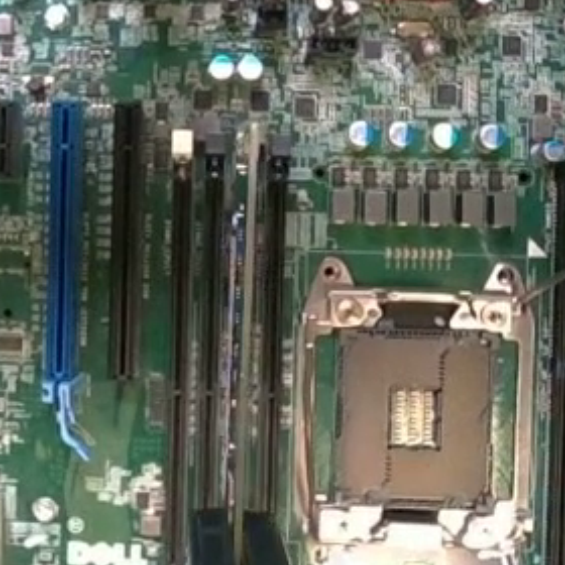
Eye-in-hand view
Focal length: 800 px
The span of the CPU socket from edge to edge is 7.8cm.
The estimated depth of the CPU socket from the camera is 26.1cm.
